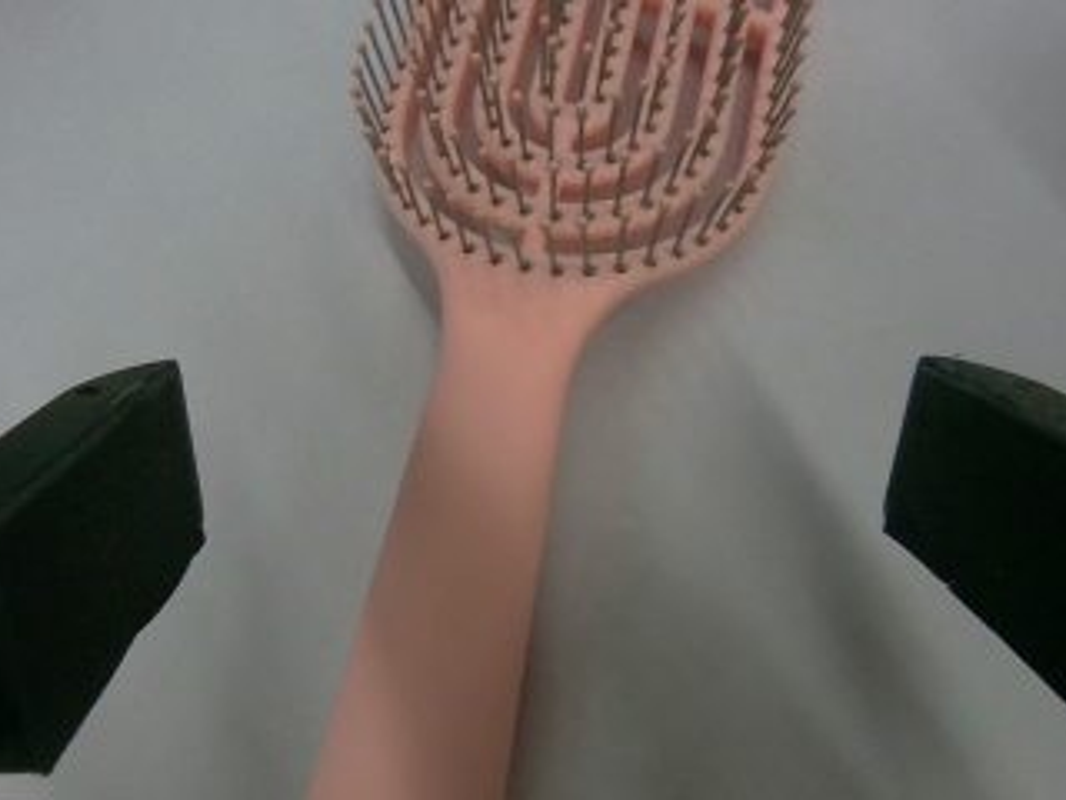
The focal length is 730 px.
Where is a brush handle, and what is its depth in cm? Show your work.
Location: (428, 708)
Edges: (385, 551), (533, 588)
Size in the image = √((533 - 385)² + (588 - 551)²) = 153 px
Actual size ≈ 2.3 cm
Distance from the camera = focal length · actual size / size in the image = 730 · 2.3 / 153 = 11.0 cm
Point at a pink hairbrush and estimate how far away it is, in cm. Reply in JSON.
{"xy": [574, 121], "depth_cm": 12.4}
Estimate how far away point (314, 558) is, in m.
0.131
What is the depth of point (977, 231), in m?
0.128
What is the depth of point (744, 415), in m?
0.127
